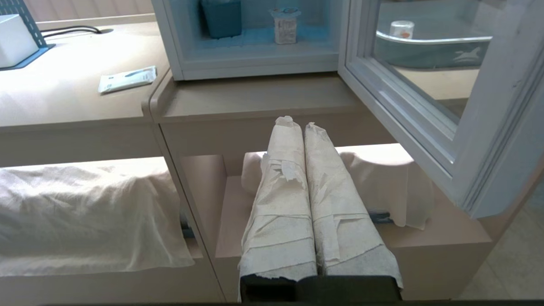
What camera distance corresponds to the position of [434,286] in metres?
1.014

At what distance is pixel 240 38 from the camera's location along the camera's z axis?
0.681 meters

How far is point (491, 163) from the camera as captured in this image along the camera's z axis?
10.26 inches

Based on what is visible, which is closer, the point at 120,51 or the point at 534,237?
the point at 120,51

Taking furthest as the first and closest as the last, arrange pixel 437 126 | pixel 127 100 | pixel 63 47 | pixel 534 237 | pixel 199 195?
pixel 534 237
pixel 63 47
pixel 199 195
pixel 127 100
pixel 437 126

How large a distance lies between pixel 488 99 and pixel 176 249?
33.12 inches

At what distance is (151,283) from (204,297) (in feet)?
0.618

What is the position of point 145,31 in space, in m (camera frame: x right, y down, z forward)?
(-0.425, -0.407, 0.990)

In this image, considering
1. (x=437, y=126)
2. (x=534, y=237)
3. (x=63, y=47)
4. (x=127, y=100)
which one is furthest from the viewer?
(x=534, y=237)

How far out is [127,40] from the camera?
920 millimetres

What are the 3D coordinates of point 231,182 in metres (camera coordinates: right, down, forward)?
(-0.148, 0.110, 1.086)

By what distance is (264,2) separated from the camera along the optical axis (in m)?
0.725

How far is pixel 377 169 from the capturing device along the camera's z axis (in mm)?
773

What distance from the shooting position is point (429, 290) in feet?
3.384

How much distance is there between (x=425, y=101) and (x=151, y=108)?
449mm

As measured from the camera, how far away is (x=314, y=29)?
2.286ft

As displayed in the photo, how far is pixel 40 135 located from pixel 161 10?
333mm

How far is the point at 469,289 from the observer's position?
3.714 feet

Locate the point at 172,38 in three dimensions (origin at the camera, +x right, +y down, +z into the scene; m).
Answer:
(-0.192, -0.220, 0.569)

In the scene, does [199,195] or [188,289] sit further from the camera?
[188,289]

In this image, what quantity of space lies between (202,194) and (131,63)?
38.6 centimetres

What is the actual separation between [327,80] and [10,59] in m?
0.830

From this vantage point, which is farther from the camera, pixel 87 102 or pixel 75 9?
pixel 75 9
